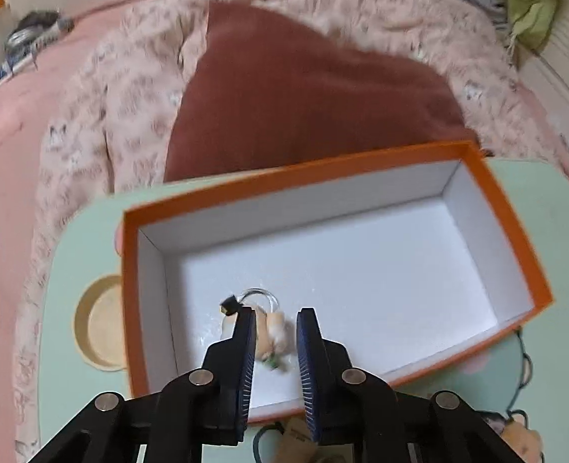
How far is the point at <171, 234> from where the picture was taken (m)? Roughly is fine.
0.20 metres
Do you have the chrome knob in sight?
No
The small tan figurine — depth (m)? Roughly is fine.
0.19 metres
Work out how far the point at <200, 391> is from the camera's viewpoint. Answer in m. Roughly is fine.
0.07 metres
